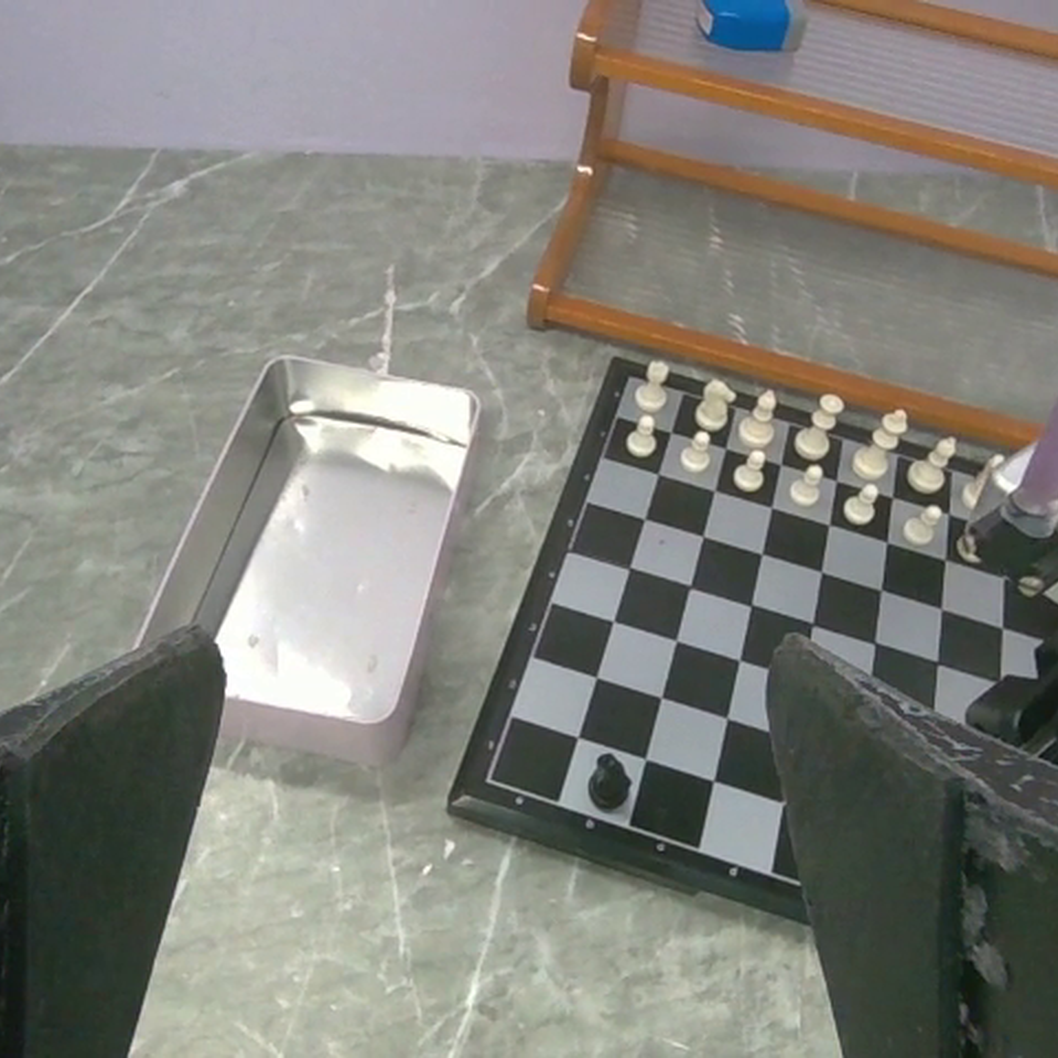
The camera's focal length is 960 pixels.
[request] The shiny metal tray at 303,574 — how wide is it in reality, in m? Round it.
[reply] 0.12 m
